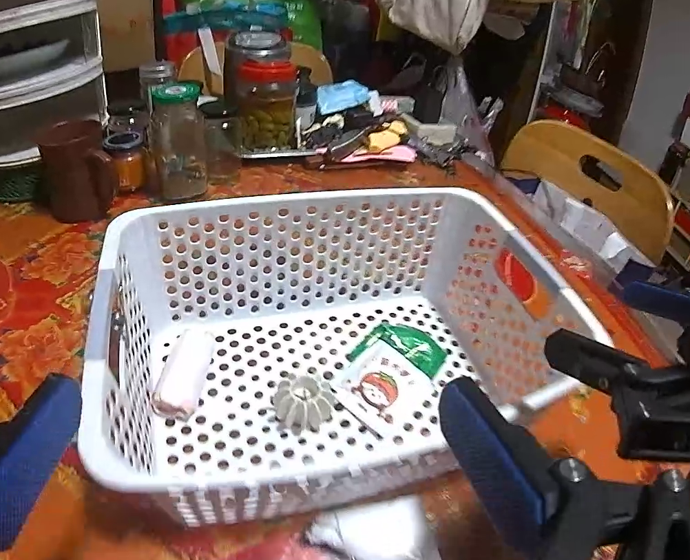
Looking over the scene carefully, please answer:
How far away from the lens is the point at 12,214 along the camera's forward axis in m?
0.44

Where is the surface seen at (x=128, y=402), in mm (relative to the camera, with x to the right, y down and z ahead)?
(-120, 72, 211)

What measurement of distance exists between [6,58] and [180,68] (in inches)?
22.25

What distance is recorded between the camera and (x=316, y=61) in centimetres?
97.8

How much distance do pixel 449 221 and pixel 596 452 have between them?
0.862 ft

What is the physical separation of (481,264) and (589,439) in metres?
0.20

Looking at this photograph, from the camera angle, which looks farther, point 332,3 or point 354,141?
point 332,3

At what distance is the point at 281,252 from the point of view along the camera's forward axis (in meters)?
0.35

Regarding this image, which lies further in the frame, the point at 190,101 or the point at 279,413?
the point at 190,101

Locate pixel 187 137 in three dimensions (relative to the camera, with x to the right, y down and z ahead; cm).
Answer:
(-18.9, -17.6, 47.3)

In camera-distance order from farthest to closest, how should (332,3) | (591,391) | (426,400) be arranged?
(332,3), (591,391), (426,400)

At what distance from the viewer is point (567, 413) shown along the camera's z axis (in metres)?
0.35

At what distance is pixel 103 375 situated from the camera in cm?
17.5

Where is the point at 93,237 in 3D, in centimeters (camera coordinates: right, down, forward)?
(-29.6, -4.9, 43.7)

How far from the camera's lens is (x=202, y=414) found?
0.953 ft

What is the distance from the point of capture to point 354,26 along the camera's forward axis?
3.543ft

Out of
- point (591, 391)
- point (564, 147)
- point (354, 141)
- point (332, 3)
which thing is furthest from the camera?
point (332, 3)

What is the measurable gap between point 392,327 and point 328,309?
64 mm

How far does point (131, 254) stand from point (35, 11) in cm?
37.2

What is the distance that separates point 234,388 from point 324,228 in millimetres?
148

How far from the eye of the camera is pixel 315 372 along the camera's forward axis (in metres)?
0.34

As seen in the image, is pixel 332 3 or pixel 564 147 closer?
pixel 564 147

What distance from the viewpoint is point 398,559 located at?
0.22 meters
